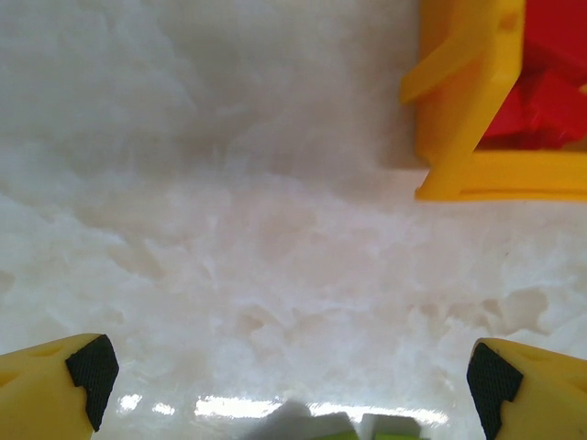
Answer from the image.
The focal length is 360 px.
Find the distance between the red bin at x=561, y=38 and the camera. About 144mm.
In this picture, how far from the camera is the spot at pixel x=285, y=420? About 189mm.
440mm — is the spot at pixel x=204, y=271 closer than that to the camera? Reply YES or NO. YES.
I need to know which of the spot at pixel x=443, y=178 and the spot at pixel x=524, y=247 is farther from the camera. The spot at pixel x=524, y=247.
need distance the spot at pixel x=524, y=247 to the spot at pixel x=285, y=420 About 162mm.
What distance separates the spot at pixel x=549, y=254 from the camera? About 202mm.
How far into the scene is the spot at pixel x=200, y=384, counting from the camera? About 183mm.
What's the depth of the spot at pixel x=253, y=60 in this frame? About 180mm.
